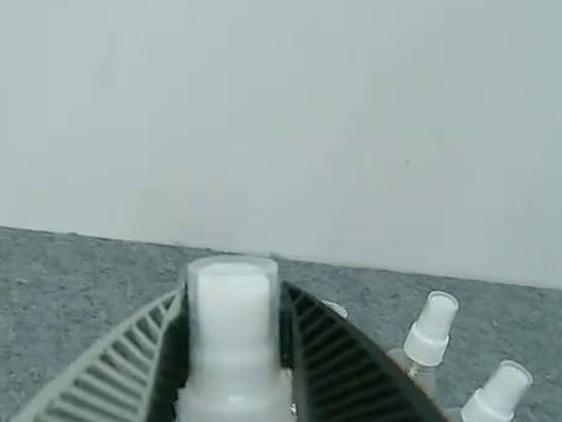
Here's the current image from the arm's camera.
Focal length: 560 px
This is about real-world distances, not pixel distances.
### distance from point column 205, row 341 to point column 50, row 410?
approximately 3.8cm

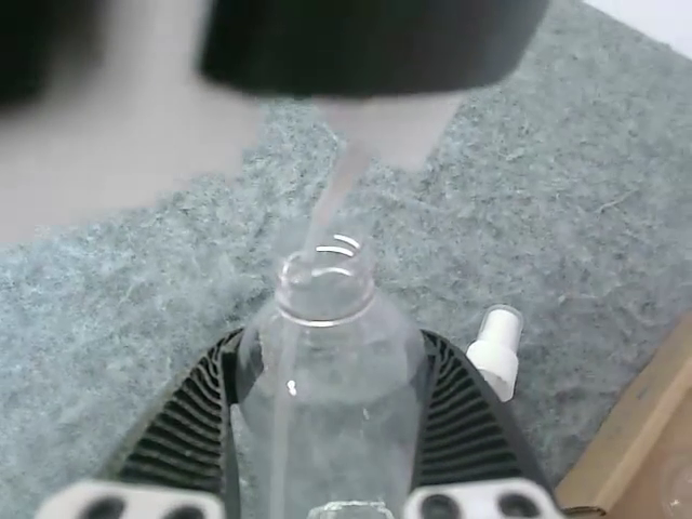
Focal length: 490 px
### distance from point column 156, row 230 to point column 471, row 486?
approximately 24.8cm

